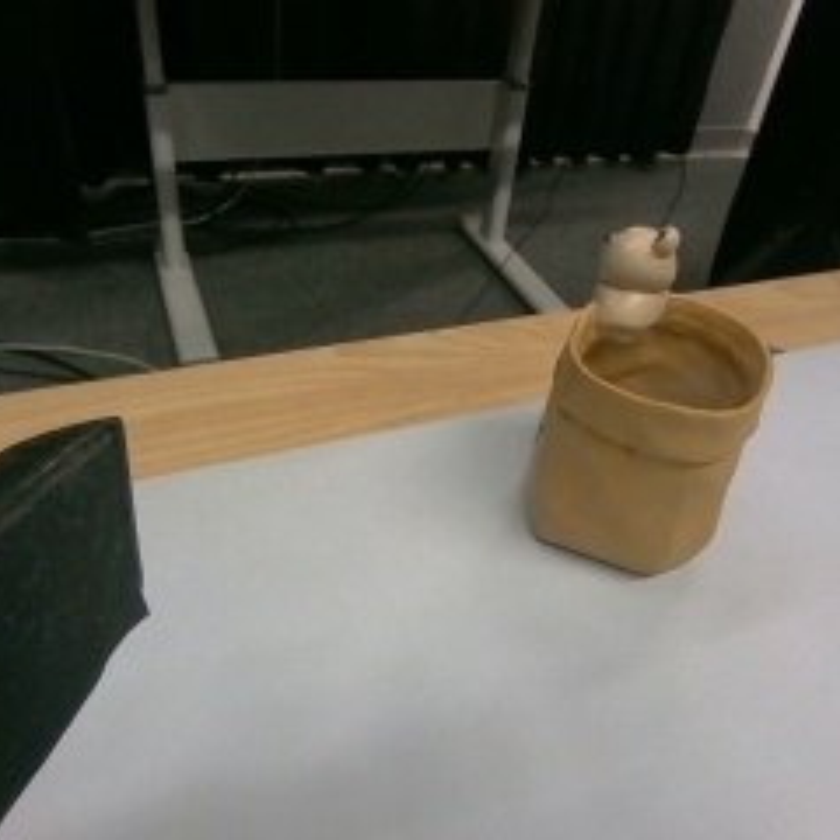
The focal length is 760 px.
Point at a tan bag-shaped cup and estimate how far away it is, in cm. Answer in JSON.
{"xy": [656, 495], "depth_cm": 24.7}
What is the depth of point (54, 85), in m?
1.32
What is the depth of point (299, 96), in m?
1.53
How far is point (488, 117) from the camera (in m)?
1.68
